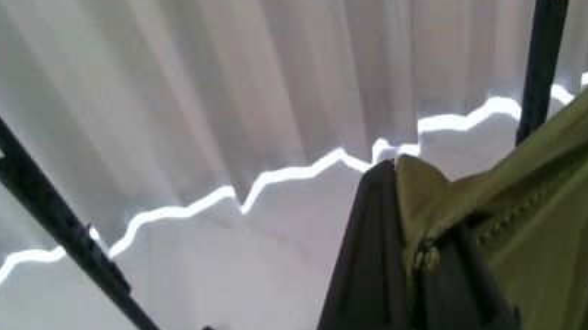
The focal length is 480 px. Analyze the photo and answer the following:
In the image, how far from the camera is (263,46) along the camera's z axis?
129.2cm

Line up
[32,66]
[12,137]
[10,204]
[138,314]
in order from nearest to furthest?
[12,137] < [138,314] < [32,66] < [10,204]

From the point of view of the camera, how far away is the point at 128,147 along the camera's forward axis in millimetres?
1407

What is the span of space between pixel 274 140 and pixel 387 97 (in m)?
0.374

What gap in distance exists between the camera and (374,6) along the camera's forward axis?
4.168ft

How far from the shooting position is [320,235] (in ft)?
4.487

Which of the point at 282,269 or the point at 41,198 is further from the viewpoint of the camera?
the point at 282,269

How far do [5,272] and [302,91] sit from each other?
106.6 cm

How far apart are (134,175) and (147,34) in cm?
45.1

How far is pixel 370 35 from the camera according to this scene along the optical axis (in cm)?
131.3

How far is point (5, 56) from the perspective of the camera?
46.45 inches

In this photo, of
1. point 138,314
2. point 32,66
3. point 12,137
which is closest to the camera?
point 12,137

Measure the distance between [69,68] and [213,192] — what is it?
0.542 meters

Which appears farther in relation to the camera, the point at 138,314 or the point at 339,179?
the point at 339,179

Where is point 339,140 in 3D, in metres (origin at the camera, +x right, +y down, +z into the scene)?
(0.156, -0.080, 1.543)

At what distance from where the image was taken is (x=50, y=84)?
1248 mm

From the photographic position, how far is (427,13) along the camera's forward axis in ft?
4.355

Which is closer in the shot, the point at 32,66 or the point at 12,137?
the point at 12,137

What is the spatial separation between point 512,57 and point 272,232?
95.3 cm

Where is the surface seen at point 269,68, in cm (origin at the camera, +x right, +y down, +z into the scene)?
(-6.1, -26.4, 133.4)

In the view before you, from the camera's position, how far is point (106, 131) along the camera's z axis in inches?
53.75

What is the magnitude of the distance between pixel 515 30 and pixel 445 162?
0.464m

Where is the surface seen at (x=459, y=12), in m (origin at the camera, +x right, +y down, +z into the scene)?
(0.487, -0.445, 1.346)
